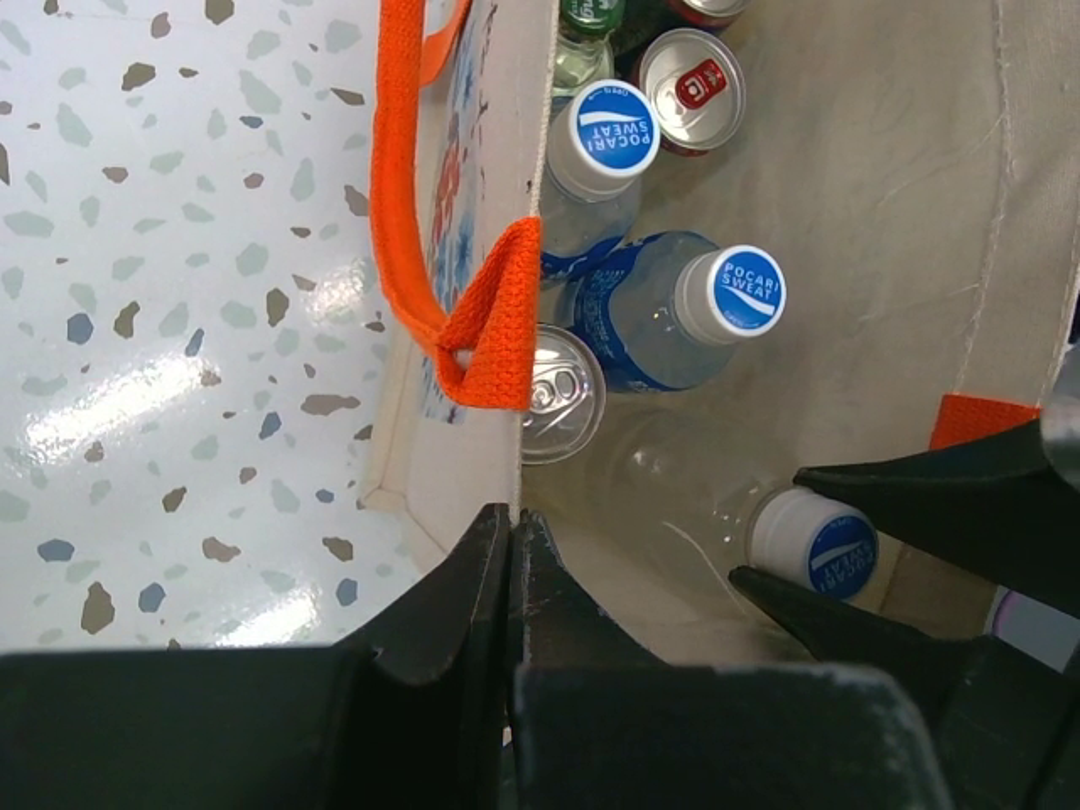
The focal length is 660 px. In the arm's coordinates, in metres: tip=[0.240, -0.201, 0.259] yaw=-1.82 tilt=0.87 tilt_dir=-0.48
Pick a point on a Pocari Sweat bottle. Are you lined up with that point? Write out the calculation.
Pocari Sweat bottle: at (604, 134)
Where the gripper would land if lowered vertically: (421, 452)
Error right in the image ~ 0.037 m
Error up in the image ~ 0.107 m
Image right, in the arm's axes = (cos(yaw), sin(yaw)) = (cos(-1.82), sin(-1.82)) = (-0.247, -0.969)
Image up, in the arm's axes = (-sin(yaw), cos(yaw)) = (0.969, -0.247)
Move = error right * image right + error up * image up = 0.037 * (-0.247, -0.969) + 0.107 * (0.969, -0.247) = (0.095, -0.062) m
New position = tip + move = (0.240, -0.201) + (0.095, -0.062) = (0.335, -0.263) m
Distance to move = sqrt(0.095**2 + (-0.062)**2) = 0.113 m
Lined up (within 0.02 m)? 0.113 >= 0.02, so no
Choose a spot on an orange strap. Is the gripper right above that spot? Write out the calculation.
Orange strap: at (490, 324)
Where the gripper would land if lowered vertically: (421, 452)
Error right in the image ~ -0.007 m (measured in the arm's xy plane; from this camera angle, the point appears right of the landing spot)
Error up in the image ~ 0.041 m
Image right, in the arm's axes = (cos(yaw), sin(yaw)) = (cos(-1.82), sin(-1.82)) = (-0.247, -0.969)
Image up, in the arm's axes = (-sin(yaw), cos(yaw)) = (0.969, -0.247)
Move = error right * image right + error up * image up = -0.007 * (-0.247, -0.969) + 0.041 * (0.969, -0.247) = (0.041, -0.003) m
New position = tip + move = (0.240, -0.201) + (0.041, -0.003) = (0.281, -0.204) m
Distance to move = sqrt(0.041**2 + (-0.003)**2) = 0.041 m
Lined up (within 0.02 m)? 0.041 >= 0.02, so no
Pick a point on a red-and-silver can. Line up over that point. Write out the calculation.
Red-and-silver can: at (687, 71)
Where the gripper would land if lowered vertically: (421, 452)
Error right in the image ~ 0.102 m
Error up in the image ~ 0.171 m
Image right, in the arm's axes = (cos(yaw), sin(yaw)) = (cos(-1.82), sin(-1.82)) = (-0.247, -0.969)
Image up, in the arm's axes = (-sin(yaw), cos(yaw)) = (0.969, -0.247)
Move = error right * image right + error up * image up = 0.102 * (-0.247, -0.969) + 0.171 * (0.969, -0.247) = (0.141, -0.141) m
New position = tip + move = (0.240, -0.201) + (0.141, -0.141) = (0.381, -0.342) m
Distance to move = sqrt(0.141**2 + (-0.141)**2) = 0.199 m
Lined up already (within 0.02 m)? 0.199 >= 0.02, so no
